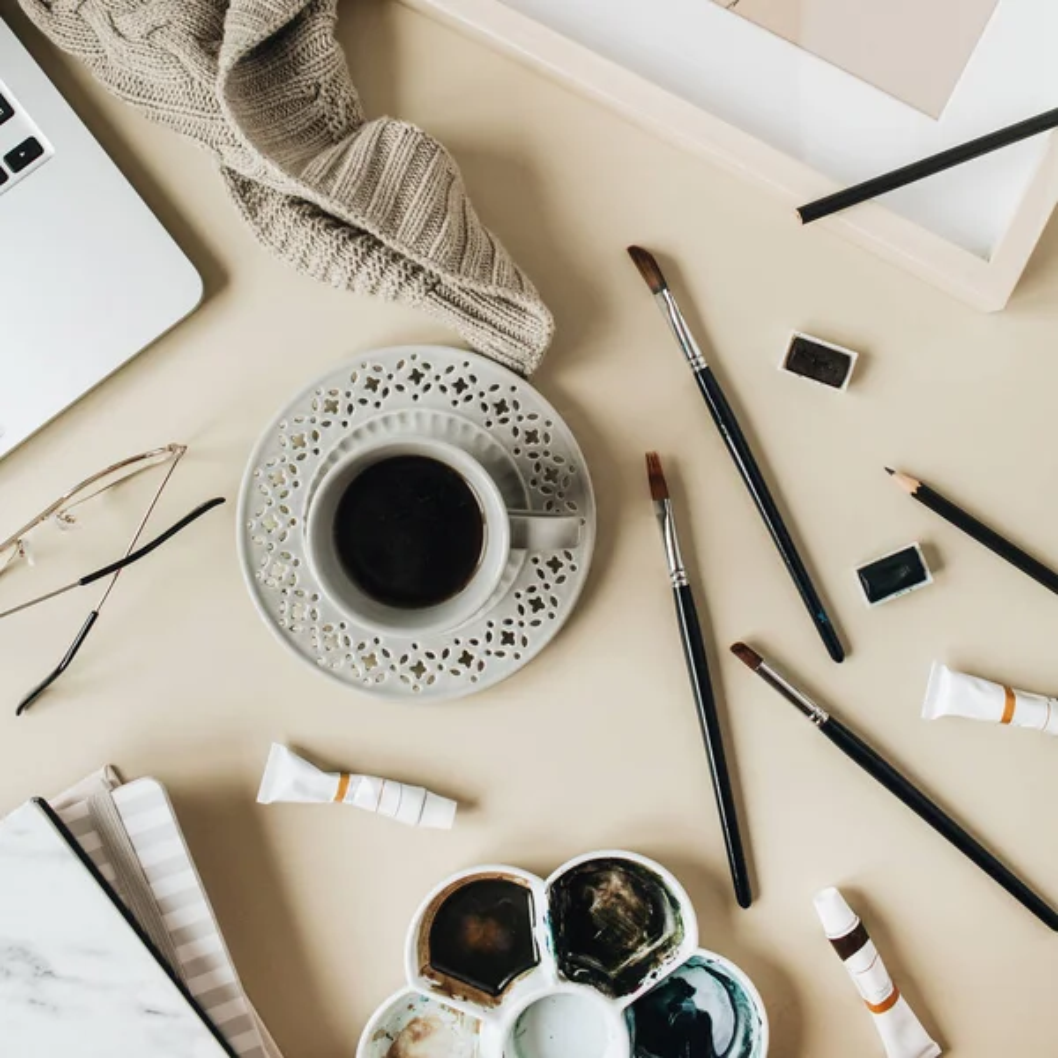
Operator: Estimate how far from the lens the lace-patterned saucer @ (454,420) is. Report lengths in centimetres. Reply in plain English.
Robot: From the viewpoint of this photo, the lace-patterned saucer @ (454,420) is 61.4 centimetres away.
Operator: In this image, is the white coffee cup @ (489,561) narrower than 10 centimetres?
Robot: Yes.
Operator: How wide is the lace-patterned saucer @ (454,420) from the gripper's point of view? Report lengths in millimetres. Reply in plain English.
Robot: To fit around the lace-patterned saucer @ (454,420), the fingers should spread 142 millimetres.
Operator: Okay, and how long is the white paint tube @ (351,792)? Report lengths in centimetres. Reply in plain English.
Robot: The maximum extent of the white paint tube @ (351,792) is roughly 7.9 centimetres.
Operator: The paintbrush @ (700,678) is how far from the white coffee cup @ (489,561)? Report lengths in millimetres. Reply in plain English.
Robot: The actual distance between the white coffee cup @ (489,561) and the paintbrush @ (700,678) is close to 106 millimetres.
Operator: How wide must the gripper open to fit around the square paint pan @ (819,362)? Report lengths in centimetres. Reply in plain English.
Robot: Edge to edge, the square paint pan @ (819,362) spans 1.6 centimetres.
